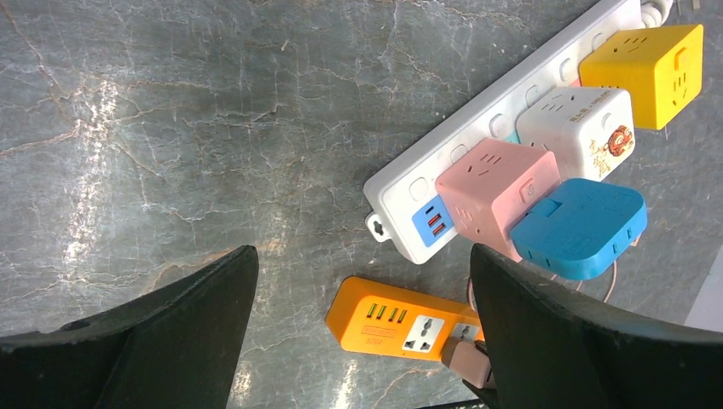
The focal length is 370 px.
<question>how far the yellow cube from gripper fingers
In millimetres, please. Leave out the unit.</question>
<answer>268</answer>
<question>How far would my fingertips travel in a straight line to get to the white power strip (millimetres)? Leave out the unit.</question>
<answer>119</answer>
